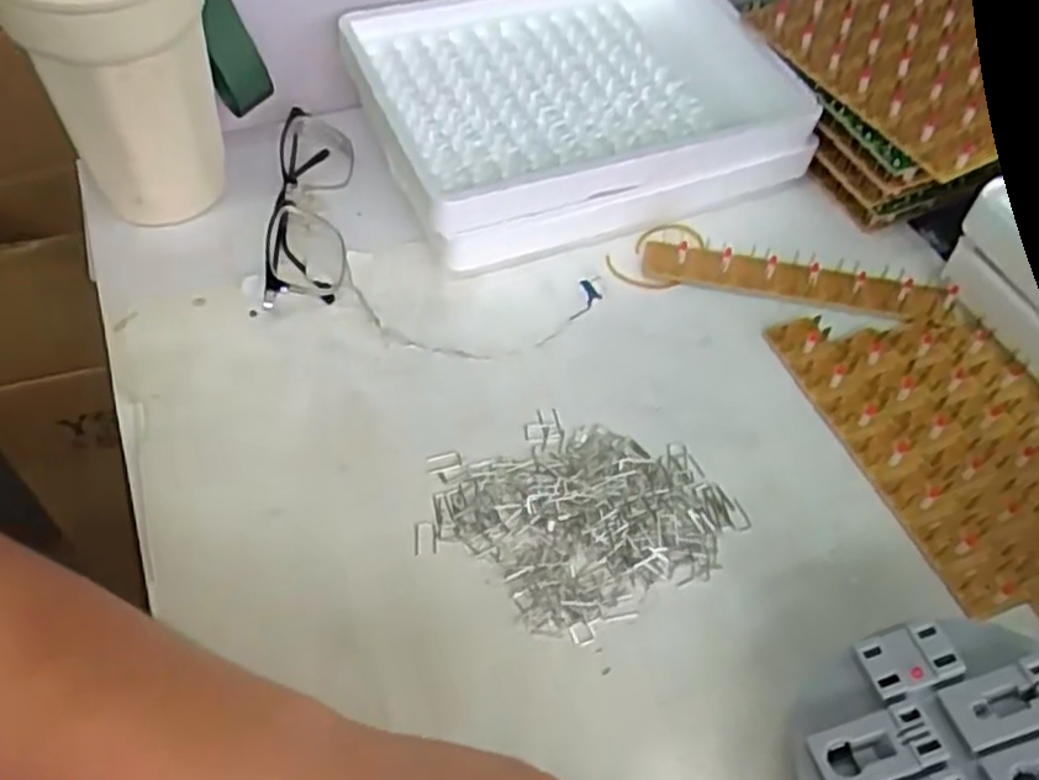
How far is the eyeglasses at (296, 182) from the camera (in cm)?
46.0
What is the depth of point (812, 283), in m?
0.457
